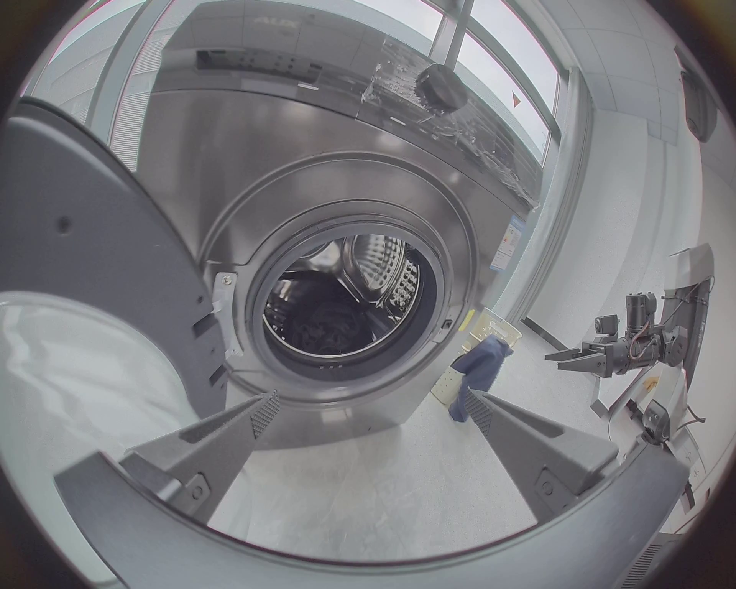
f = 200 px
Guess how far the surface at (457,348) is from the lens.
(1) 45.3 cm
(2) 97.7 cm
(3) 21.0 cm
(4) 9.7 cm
1
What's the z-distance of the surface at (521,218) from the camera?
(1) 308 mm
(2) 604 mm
1
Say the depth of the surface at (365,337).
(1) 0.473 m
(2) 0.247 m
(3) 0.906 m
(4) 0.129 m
1
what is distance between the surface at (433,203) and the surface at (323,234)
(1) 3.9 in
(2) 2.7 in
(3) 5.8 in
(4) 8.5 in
3
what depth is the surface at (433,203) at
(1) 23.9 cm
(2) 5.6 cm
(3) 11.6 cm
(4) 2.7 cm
1
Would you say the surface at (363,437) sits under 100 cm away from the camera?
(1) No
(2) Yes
2
